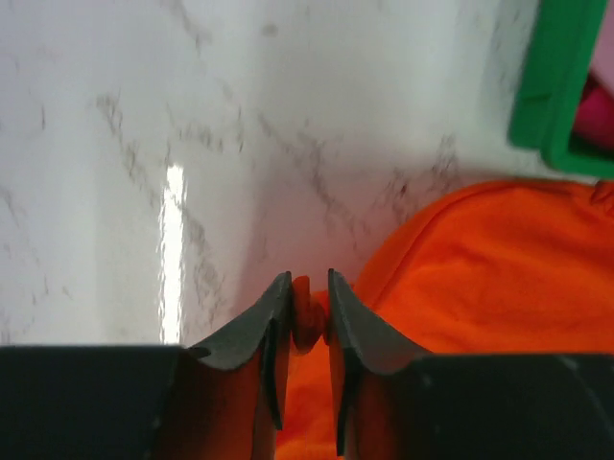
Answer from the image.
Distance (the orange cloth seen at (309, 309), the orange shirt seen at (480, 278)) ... 8.3 in
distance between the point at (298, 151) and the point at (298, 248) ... 2.8 in
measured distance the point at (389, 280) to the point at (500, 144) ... 5.5 in
